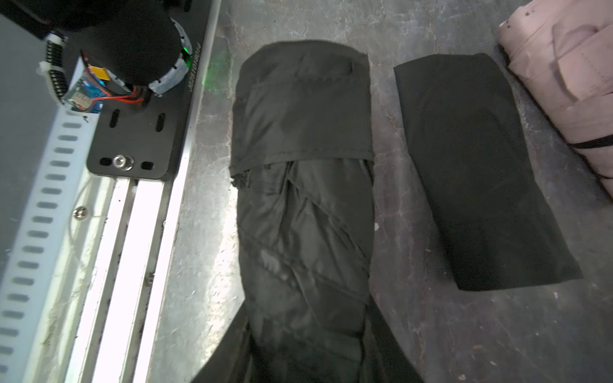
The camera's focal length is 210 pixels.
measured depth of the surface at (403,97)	7.0 inches
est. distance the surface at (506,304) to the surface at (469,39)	8.1 inches
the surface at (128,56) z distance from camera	5.8 inches
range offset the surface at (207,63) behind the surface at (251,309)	4.9 inches
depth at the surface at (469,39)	7.6 inches
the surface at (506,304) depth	6.0 inches
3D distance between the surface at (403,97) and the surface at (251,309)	7.2 inches
